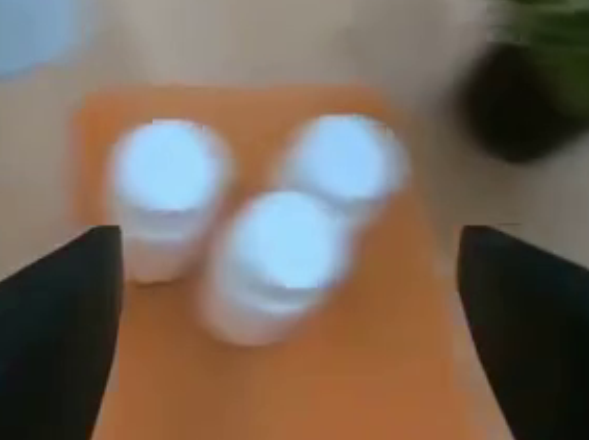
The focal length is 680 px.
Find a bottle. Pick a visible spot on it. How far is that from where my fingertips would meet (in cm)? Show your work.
Where the fingertips would meet: pixel (287, 252), depth ≈ 10.9 cm
Bottle: pixel (170, 157), depth ≈ 22.8 cm
Forward = object depth − fingertip depth = 22.8 − 10.9 = 11.9 cm
Right of the fingertips ≈ -2.8 cm
Down from the fingertips ≈ -1.2 cm
Total distance = √(forward² + right² + down²) = √(11.9² + (-2.8)² + (-1.2)²) = 12.3 cm
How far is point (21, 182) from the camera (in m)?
0.288
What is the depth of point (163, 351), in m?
0.265
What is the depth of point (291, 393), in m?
0.268
